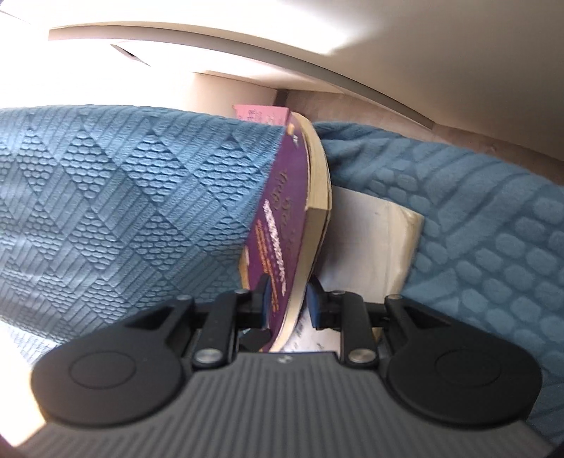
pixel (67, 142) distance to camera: 6.6in
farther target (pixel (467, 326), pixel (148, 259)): pixel (148, 259)
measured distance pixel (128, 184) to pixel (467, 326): 10.0in
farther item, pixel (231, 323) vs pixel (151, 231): pixel (151, 231)
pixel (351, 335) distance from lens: 2.6in
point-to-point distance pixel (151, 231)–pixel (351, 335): 9.0in
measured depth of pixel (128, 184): 8.2in
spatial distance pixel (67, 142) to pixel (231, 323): 8.8in
